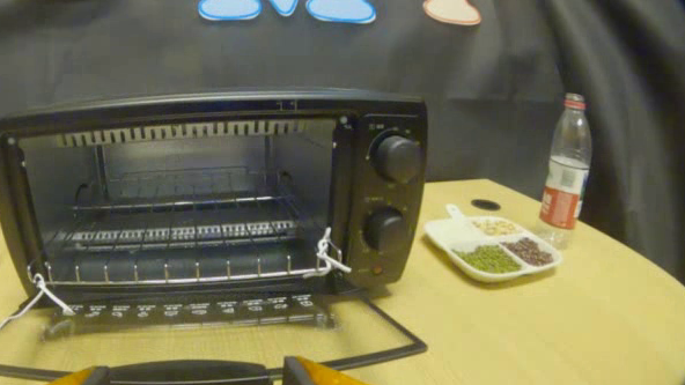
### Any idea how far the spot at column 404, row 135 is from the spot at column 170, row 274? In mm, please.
approx. 243 millimeters

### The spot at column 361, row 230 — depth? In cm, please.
approx. 31.6 centimeters

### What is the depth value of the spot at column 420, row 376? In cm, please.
approx. 25.3 centimeters

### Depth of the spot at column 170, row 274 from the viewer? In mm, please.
approx. 296 millimeters

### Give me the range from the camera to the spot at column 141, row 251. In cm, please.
approx. 32.6 centimeters

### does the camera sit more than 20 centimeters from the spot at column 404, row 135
yes

